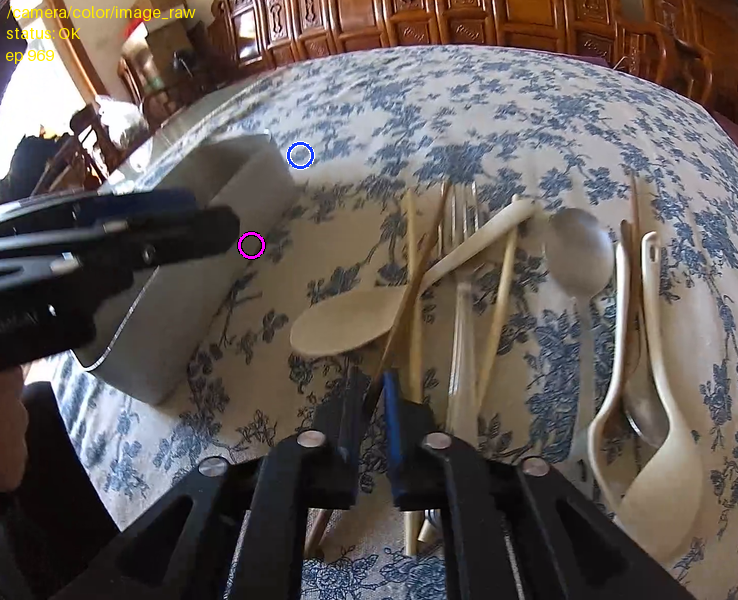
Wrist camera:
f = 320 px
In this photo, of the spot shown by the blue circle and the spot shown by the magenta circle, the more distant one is the spot shown by the blue circle.
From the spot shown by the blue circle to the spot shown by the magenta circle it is 13.1 cm.
